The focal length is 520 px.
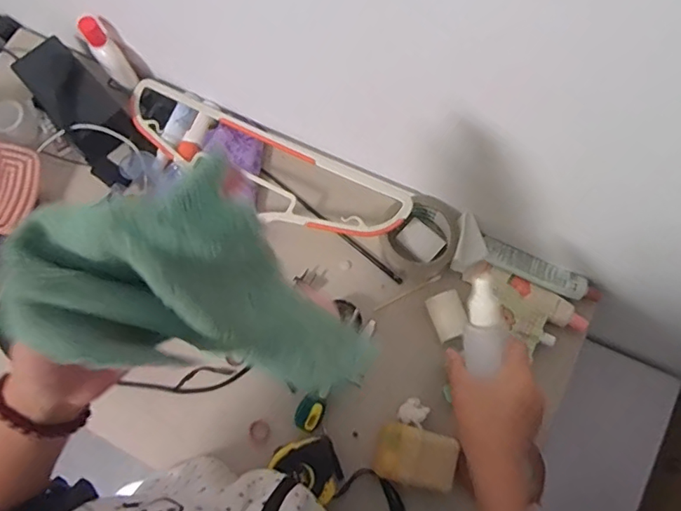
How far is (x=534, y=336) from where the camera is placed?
1.979 feet

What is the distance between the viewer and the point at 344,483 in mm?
579

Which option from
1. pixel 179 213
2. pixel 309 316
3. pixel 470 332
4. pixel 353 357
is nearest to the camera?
pixel 179 213

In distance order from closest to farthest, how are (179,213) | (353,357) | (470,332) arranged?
(179,213)
(353,357)
(470,332)

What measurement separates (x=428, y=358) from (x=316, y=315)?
300mm

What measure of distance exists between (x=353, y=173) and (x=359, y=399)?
0.28 metres

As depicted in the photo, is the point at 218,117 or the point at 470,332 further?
the point at 218,117

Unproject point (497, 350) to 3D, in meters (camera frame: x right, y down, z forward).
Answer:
(0.137, 0.083, 0.453)

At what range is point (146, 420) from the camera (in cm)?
61.3

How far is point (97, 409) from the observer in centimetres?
59.2

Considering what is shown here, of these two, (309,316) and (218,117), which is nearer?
(309,316)

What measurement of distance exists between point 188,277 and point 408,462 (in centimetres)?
38.1

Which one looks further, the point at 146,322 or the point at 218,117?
the point at 218,117

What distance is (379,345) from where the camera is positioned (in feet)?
2.08

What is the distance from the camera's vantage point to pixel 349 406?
24.20 inches

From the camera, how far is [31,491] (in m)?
0.35

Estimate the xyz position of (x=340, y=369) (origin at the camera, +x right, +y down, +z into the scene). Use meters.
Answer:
(0.000, 0.087, 0.396)

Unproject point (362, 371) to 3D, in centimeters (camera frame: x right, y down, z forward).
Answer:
(2.6, 14.0, 62.6)

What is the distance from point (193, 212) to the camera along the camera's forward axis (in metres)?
0.26

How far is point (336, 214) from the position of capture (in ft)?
2.20

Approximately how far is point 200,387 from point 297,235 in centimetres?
21.9

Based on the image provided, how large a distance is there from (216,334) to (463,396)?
0.25m

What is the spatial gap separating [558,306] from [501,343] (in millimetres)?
198
